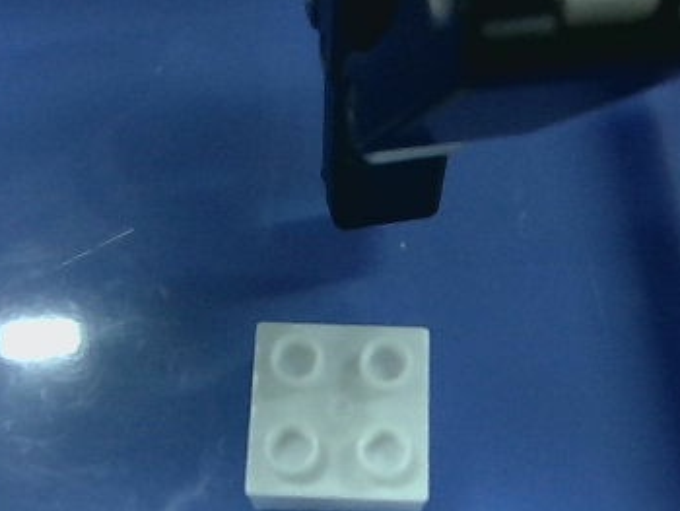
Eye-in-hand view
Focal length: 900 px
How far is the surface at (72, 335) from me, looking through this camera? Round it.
0.19 meters

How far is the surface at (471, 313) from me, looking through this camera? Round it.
0.19 meters

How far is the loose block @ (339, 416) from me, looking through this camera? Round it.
0.16 meters

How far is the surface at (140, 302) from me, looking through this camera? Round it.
0.19 meters

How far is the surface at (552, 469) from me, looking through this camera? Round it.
0.17 meters

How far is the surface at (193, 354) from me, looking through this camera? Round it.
0.19 meters

